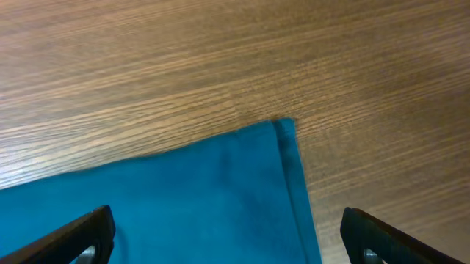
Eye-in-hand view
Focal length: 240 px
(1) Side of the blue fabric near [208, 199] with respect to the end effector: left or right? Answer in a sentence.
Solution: Relative to the gripper, the blue fabric near [208, 199] is on the left.
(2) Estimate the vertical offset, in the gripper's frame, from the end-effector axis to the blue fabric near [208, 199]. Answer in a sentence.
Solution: The up/down offset of the blue fabric near [208, 199] from the tool axis, in the tool frame, is 4.1cm down.
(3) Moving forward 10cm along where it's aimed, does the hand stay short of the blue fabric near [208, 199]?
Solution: no
